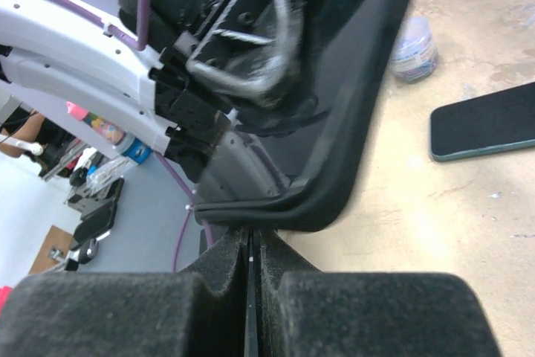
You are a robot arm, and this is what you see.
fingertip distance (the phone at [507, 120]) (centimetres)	29.2
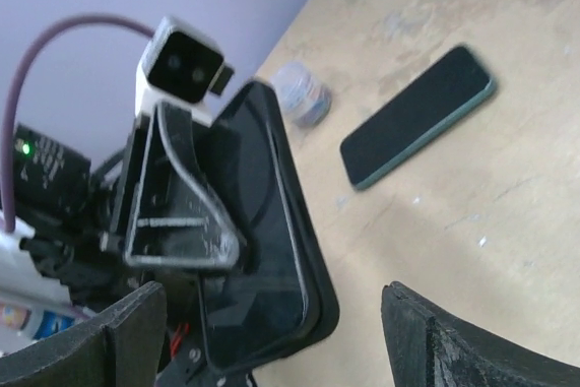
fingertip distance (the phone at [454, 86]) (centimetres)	30.4
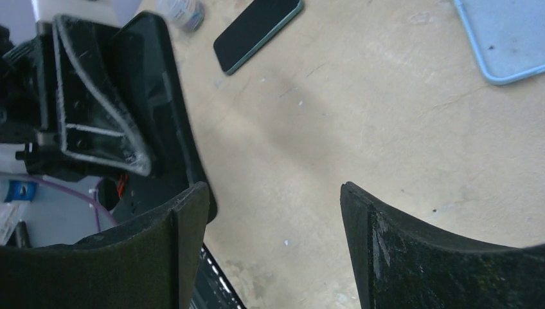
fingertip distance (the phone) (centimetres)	31.1
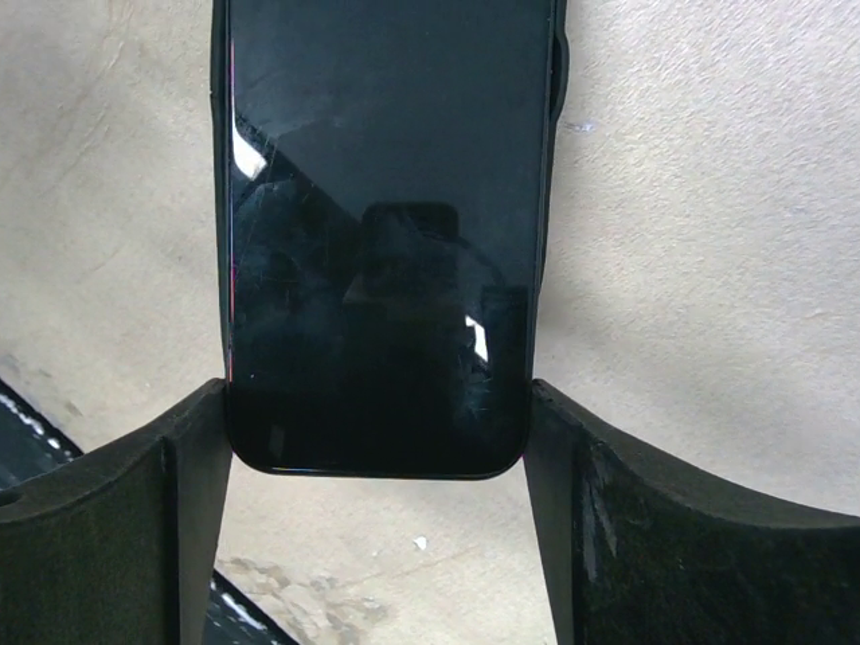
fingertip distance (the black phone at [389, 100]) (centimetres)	7.0
